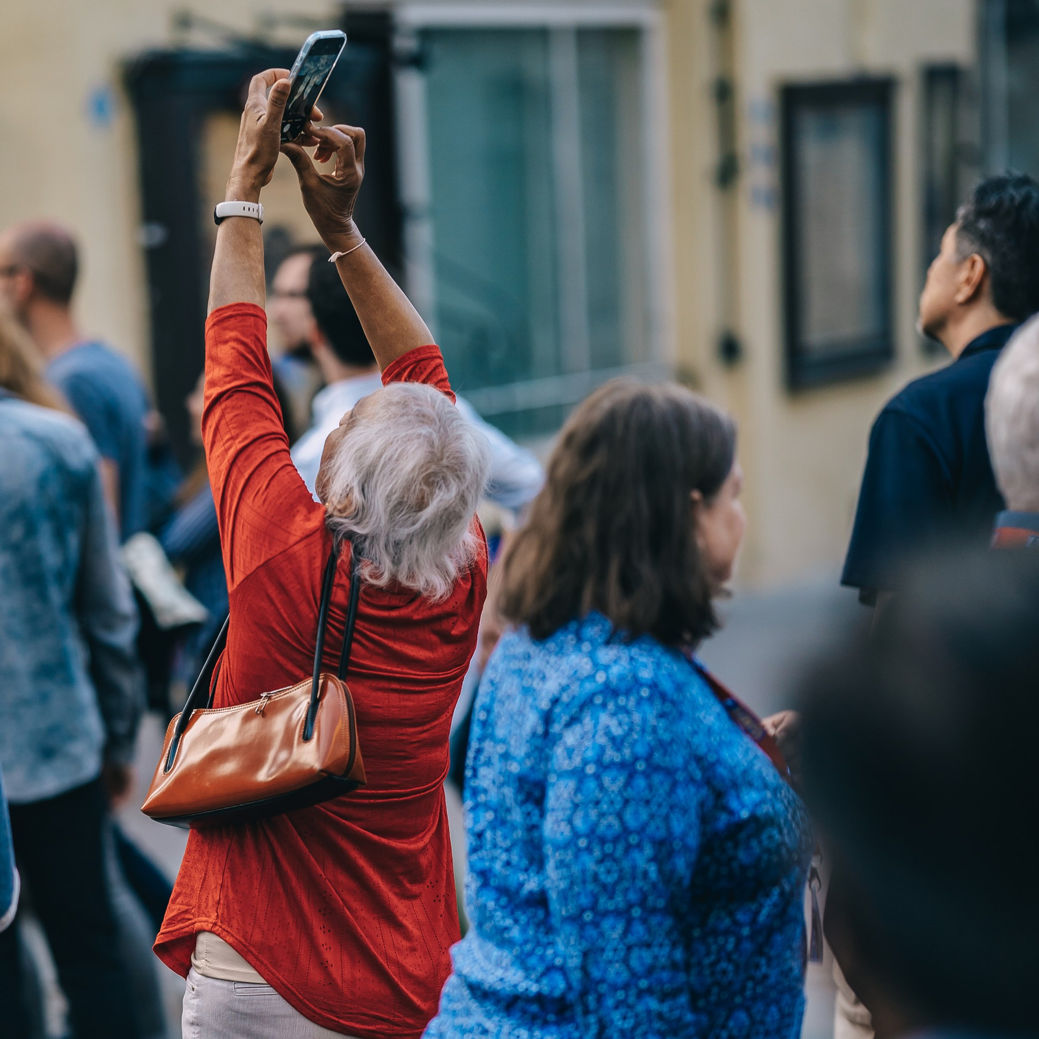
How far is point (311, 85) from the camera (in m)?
6.00
